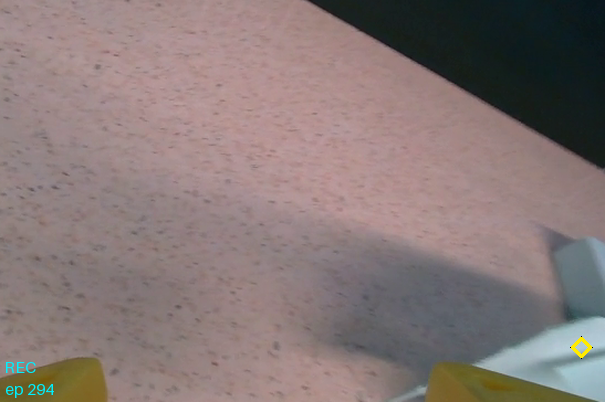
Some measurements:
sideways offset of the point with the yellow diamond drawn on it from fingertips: Right by 139 mm
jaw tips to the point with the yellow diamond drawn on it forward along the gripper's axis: 78 mm
